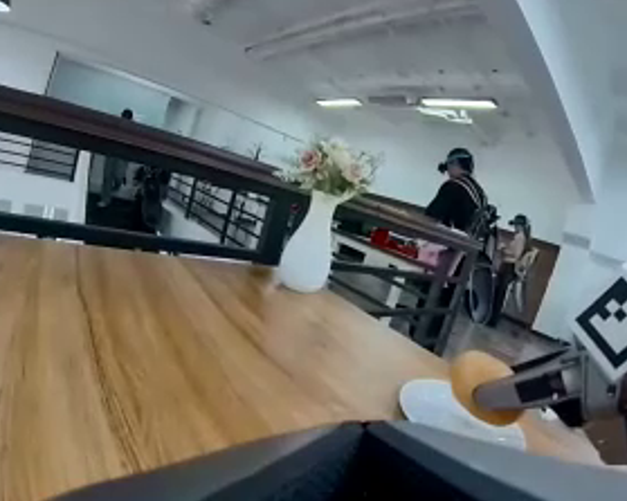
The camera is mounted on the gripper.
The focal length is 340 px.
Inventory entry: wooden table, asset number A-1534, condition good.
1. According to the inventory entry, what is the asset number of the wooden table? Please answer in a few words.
A-1534
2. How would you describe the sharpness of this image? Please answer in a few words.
Somewhat soft and blurry.
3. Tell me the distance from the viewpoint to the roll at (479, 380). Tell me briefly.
It's about 31 cm away.
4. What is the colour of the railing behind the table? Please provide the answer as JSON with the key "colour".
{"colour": "black"}
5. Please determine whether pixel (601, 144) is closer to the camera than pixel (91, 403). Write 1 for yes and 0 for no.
0
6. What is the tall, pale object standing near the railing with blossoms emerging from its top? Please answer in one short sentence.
It is a vase holding flowers.
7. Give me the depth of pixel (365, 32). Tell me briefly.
Looks like 405 cm.
